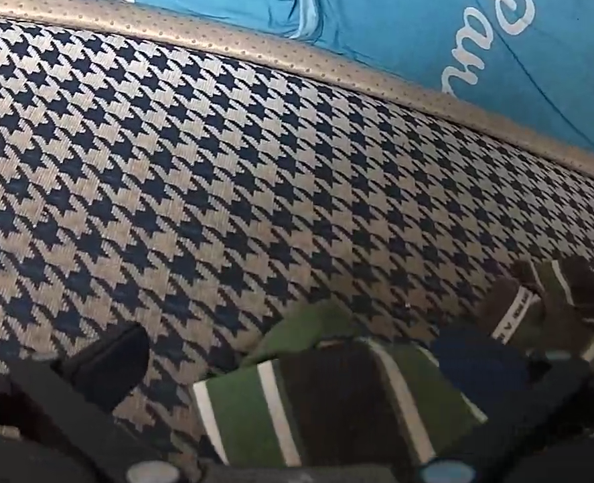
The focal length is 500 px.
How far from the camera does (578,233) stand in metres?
0.39

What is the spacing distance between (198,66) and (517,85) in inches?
11.82

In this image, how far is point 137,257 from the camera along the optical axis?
244 millimetres

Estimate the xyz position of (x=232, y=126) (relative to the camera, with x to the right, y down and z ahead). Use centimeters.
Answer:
(-4.2, -7.4, 31.7)

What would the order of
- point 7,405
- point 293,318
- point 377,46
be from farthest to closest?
1. point 377,46
2. point 293,318
3. point 7,405

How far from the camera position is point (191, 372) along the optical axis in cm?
22.3

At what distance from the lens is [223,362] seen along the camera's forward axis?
0.23 metres

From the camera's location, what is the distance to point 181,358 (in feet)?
0.74

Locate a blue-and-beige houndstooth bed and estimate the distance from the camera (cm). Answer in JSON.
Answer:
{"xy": [88, 165], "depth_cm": 26.3}

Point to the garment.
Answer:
(336, 398)

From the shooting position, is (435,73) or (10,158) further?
(435,73)

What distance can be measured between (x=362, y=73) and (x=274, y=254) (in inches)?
7.75

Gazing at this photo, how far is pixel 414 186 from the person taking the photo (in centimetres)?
34.4

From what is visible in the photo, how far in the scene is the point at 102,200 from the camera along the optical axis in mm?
254

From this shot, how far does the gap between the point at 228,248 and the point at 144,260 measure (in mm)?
45

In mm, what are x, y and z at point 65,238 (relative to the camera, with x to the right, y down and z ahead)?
(-117, 0, 235)

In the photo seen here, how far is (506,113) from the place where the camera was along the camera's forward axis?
446 millimetres

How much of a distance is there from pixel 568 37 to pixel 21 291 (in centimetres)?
49.4

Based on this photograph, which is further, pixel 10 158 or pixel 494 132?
pixel 494 132
